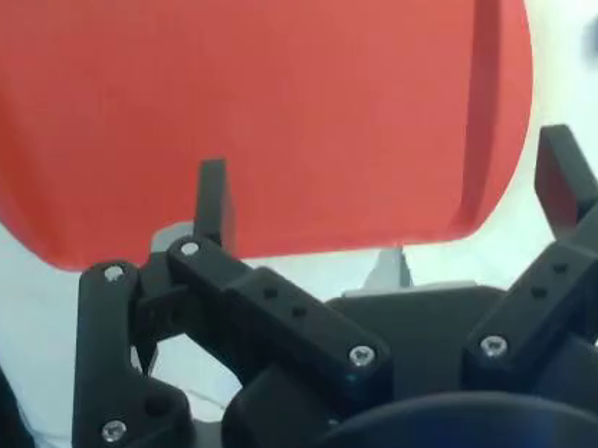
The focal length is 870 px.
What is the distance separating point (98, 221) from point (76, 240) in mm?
28

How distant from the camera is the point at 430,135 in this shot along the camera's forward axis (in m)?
0.643

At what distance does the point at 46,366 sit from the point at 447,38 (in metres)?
0.495

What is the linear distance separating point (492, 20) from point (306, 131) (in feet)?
0.485

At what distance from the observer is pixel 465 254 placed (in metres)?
0.730

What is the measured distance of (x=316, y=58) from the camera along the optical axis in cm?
59.7

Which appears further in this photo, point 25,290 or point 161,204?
point 25,290

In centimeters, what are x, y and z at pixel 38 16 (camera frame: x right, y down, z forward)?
(-16.9, -13.4, 57.2)

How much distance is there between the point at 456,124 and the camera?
2.087ft

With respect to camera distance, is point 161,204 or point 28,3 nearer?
point 28,3

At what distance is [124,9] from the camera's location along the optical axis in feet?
1.866

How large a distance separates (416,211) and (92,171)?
252mm

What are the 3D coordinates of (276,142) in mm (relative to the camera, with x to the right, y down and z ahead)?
(-16, -59, 645)

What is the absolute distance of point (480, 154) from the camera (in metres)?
0.640

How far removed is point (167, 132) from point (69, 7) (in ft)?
0.370

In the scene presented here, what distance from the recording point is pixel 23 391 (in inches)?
33.85

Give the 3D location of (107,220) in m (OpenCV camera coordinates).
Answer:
(-0.154, -0.003, 0.696)

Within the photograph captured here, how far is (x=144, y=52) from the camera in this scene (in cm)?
59.1

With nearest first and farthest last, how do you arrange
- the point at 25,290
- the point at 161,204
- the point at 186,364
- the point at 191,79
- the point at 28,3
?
the point at 28,3
the point at 191,79
the point at 161,204
the point at 25,290
the point at 186,364

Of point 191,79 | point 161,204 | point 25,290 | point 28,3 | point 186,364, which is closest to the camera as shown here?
point 28,3

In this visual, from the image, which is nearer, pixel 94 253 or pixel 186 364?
pixel 94 253

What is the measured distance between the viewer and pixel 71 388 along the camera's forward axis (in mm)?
859

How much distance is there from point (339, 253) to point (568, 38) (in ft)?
0.791
